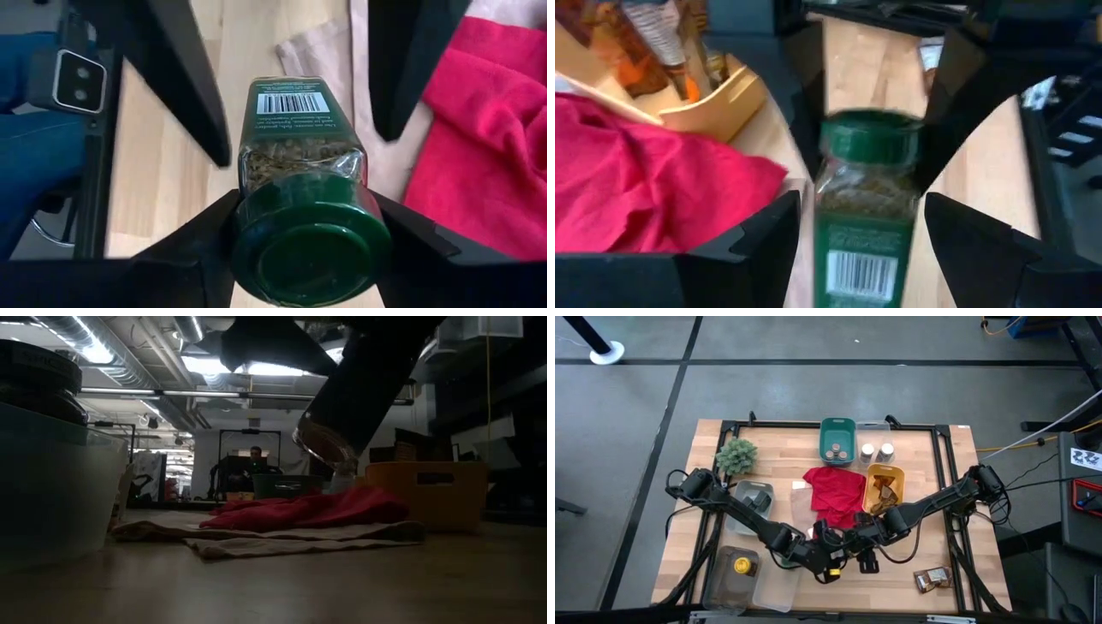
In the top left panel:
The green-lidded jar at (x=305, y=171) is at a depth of 3 inches.
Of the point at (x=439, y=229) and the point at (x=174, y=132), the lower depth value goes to the point at (x=439, y=229).
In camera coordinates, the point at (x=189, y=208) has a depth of 10 inches.
